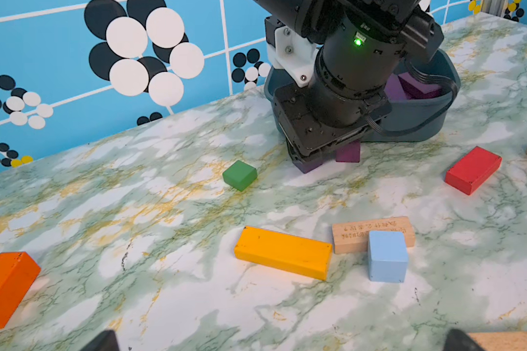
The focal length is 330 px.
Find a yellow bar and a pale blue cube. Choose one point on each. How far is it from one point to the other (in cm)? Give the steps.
Yellow bar: at (298, 255), depth ≈ 30.6 cm
Pale blue cube: at (386, 243), depth ≈ 28.9 cm
Difference across the image ≈ 7.7 cm
Depth difference = 30.6 - 28.9 = 1.7 cm
Straight-line distance = sqrt(difference across the image^2 + depth difference^2) = sqrt(7.7^2 + 1.7^2) = 7.9 cm
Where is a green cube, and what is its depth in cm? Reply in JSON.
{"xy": [240, 175], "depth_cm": 39.9}
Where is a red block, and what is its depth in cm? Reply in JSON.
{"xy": [478, 165], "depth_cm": 36.3}
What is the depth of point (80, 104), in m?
0.50
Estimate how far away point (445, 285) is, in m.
0.28
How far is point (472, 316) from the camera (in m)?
0.26
